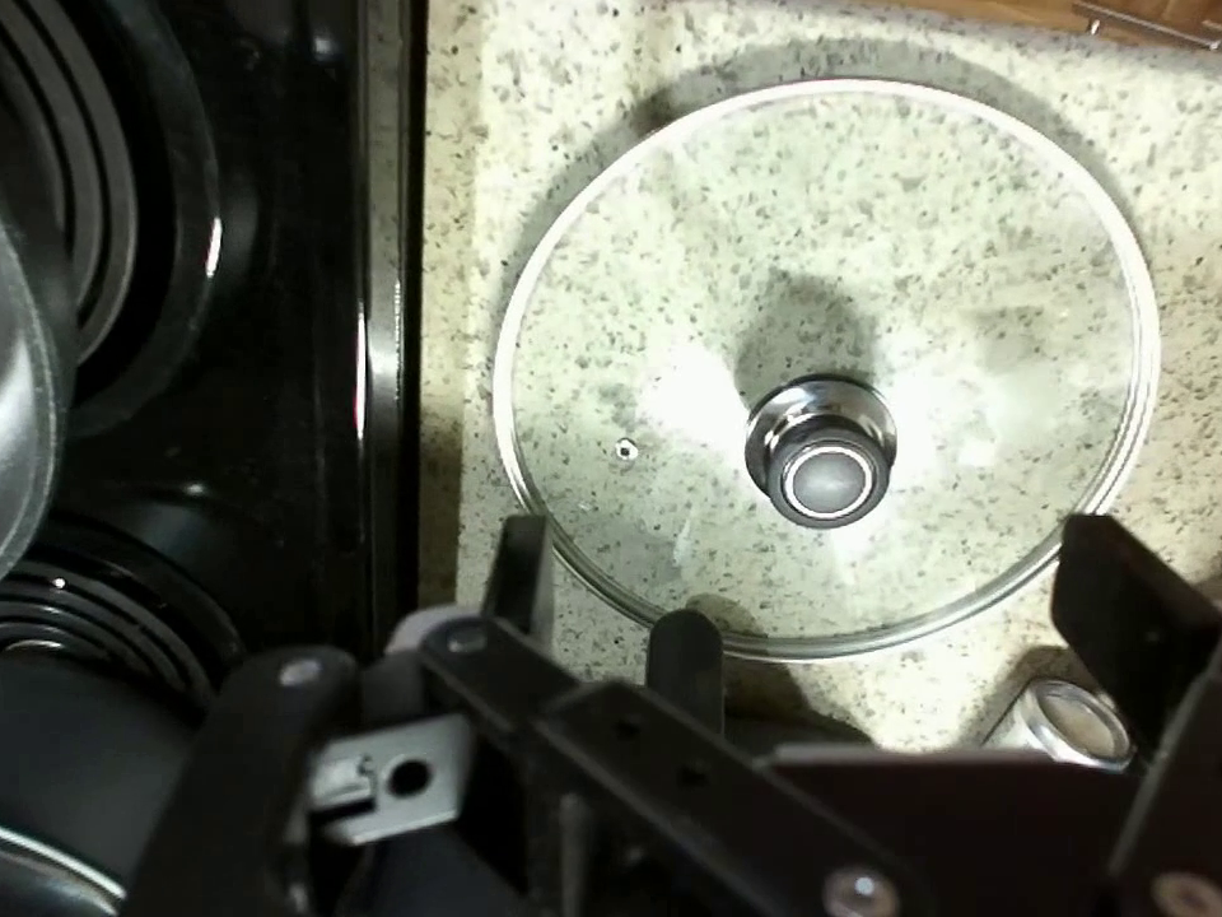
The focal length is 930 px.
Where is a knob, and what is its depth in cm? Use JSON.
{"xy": [819, 447], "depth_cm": 33.8}
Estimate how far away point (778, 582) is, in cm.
44.2
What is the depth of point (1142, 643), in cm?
13.3
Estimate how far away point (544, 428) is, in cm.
40.4
